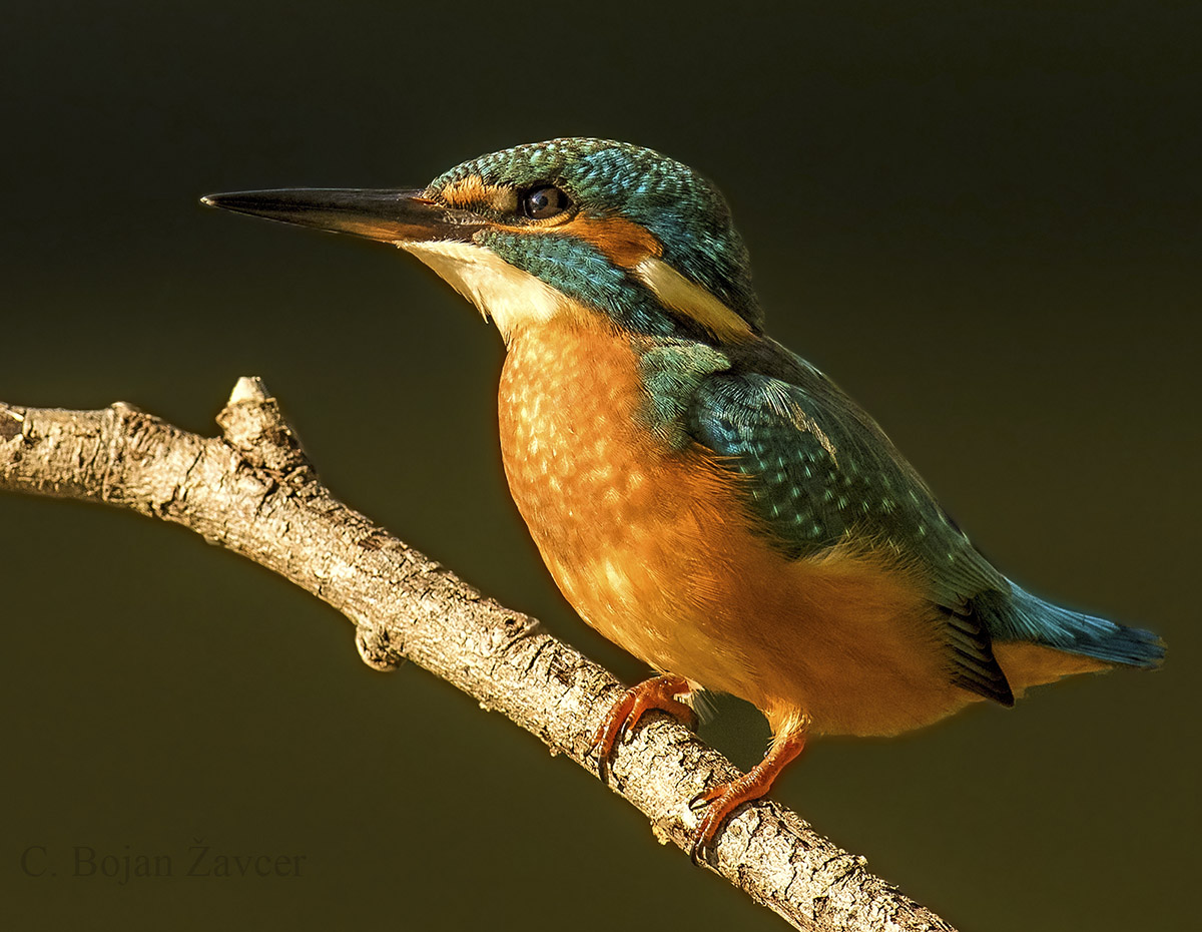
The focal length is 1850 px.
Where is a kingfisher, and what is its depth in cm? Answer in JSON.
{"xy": [708, 463], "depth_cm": 26.4}
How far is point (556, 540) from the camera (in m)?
0.272
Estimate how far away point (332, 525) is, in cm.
30.1
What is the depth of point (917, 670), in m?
0.278
